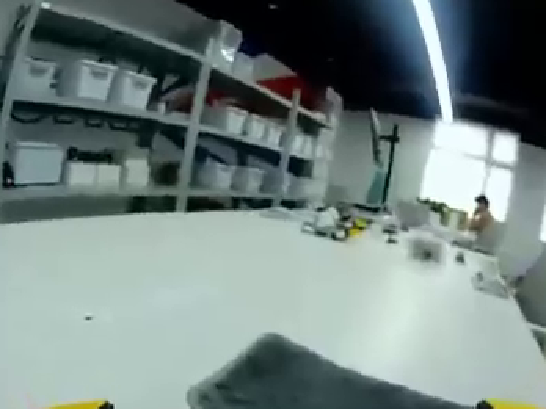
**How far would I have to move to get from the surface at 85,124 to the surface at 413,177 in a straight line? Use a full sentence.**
Measured in 3D, the distance from the surface at 85,124 to the surface at 413,177 is 17.6 feet.

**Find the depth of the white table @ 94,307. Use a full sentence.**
Seen from the camera, the white table @ 94,307 lies at a depth of 1.2 feet.

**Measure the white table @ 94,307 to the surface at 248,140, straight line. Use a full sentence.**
The white table @ 94,307 and the surface at 248,140 sit about 9.8 feet from each other.

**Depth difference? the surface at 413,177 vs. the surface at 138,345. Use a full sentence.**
The front-to-back separation from the surface at 138,345 back to the surface at 413,177 is 18.0 feet.

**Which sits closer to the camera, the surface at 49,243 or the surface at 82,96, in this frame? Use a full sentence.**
Looking at the surface at 49,243 and the surface at 82,96, the camera sits closer to the surface at 49,243.

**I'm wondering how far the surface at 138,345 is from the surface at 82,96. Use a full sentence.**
The Euclidean distance from the surface at 82,96 to the surface at 138,345 measures 6.2 feet.

